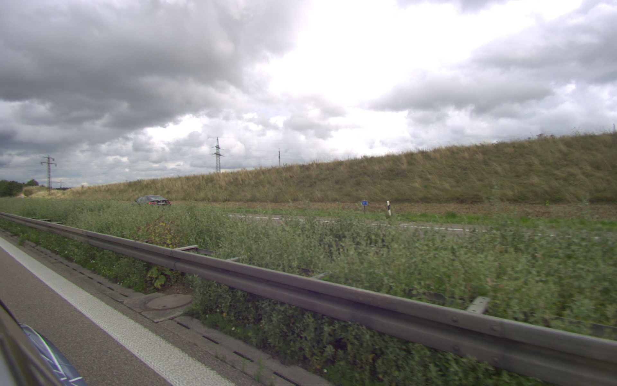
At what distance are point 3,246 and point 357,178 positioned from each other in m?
23.6

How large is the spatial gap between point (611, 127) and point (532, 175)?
6.04m

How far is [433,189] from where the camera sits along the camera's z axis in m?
22.6

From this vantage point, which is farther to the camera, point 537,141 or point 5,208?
point 537,141

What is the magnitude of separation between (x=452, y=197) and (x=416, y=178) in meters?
3.88

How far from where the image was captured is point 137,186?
6568 centimetres

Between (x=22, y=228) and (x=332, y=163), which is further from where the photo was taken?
(x=332, y=163)

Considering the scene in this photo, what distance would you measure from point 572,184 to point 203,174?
46.8 meters

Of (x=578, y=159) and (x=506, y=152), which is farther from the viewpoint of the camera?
(x=506, y=152)

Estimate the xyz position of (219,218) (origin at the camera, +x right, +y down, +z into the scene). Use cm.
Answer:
(-186, 56, 704)

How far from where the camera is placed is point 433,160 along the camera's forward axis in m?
26.1

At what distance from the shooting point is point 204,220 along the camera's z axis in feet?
22.0

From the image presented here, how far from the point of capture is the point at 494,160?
2251 centimetres

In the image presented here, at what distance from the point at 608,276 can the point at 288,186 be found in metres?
32.0

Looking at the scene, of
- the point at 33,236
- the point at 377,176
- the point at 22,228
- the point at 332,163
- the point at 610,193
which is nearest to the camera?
the point at 33,236

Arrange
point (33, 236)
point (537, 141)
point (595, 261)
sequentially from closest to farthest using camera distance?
point (595, 261) < point (33, 236) < point (537, 141)

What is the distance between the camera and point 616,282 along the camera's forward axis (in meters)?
2.15

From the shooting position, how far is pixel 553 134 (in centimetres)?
2280

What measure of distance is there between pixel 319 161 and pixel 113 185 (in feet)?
213

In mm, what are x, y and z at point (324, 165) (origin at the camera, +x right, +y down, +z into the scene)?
(2231, -2797, 34683)

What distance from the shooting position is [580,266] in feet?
7.93

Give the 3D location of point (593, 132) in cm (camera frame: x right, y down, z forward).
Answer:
(1871, -372, 2072)

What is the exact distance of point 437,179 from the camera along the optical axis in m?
23.3
